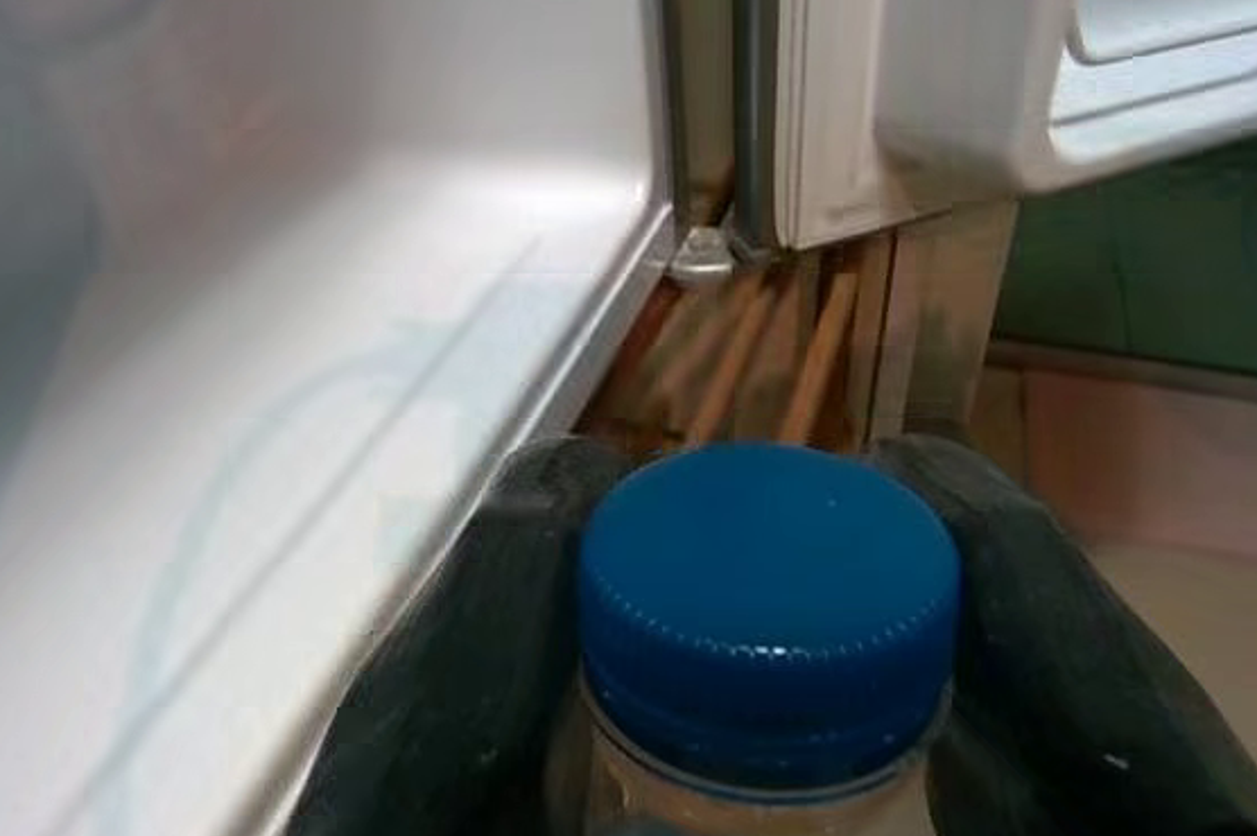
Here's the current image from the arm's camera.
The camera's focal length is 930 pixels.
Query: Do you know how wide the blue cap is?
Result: approx. 2.7 centimeters
